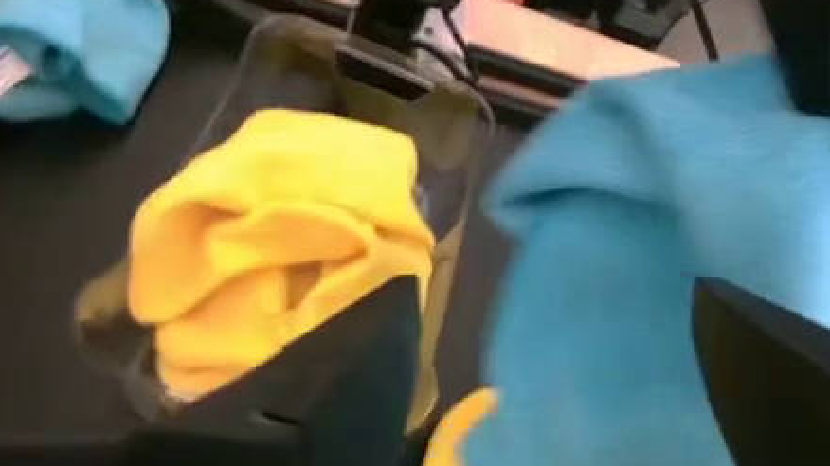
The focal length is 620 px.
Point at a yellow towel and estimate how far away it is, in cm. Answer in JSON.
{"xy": [281, 228], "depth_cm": 32.8}
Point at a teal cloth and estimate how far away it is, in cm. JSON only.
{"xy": [74, 14], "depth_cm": 38.6}
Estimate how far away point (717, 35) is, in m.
2.747
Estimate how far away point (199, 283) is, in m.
0.318
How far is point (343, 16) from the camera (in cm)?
56.2
